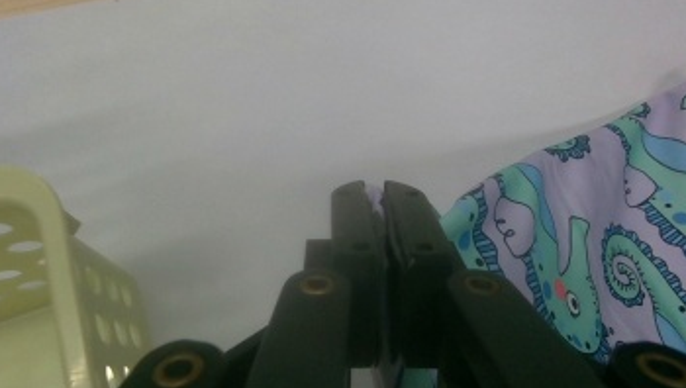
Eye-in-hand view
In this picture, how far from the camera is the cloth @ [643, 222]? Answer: Approx. 20.7 centimeters.
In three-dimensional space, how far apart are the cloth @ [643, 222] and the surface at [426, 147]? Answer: Approx. 11.0 centimeters.
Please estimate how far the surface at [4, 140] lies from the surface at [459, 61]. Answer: Approx. 23.2 centimeters.
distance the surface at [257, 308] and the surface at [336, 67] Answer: Approx. 13.0 centimeters.
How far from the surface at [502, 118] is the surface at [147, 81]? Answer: Approx. 18.5 centimeters.
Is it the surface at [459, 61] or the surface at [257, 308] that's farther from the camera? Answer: The surface at [459, 61].
